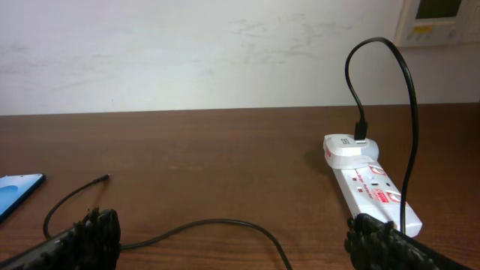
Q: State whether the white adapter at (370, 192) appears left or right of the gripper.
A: Looks like right.
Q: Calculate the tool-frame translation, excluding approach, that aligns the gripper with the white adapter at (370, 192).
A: Shift 0.17 metres to the right and 0.12 metres down.
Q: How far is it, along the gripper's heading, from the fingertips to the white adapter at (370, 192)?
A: 0.18 metres ahead.
